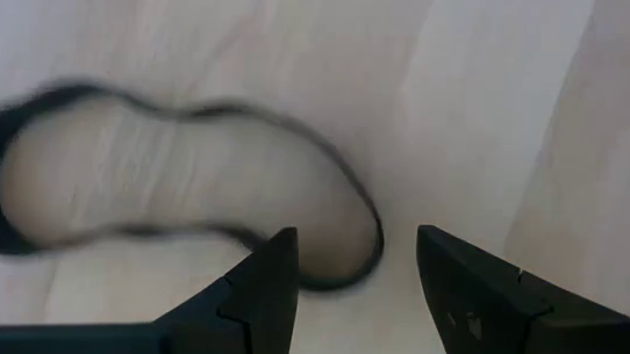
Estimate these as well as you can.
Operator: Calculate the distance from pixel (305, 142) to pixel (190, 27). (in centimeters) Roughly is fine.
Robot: About 6cm.
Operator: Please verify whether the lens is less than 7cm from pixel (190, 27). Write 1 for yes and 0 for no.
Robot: 0
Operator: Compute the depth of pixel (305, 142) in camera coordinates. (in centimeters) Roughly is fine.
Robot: About 12cm.
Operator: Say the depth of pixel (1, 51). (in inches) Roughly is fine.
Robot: About 5in.
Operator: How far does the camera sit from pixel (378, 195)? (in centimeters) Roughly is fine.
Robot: About 12cm.
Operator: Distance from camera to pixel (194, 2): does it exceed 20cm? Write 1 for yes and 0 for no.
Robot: 0
